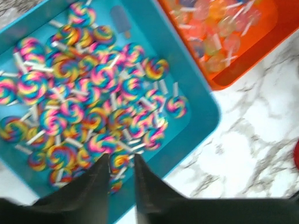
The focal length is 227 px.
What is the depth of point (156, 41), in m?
0.236
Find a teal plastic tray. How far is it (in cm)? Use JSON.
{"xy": [134, 23], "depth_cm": 24.5}
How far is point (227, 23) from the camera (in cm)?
27.8
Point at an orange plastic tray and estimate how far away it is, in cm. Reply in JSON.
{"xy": [267, 40], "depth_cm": 27.7}
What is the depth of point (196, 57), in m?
0.214
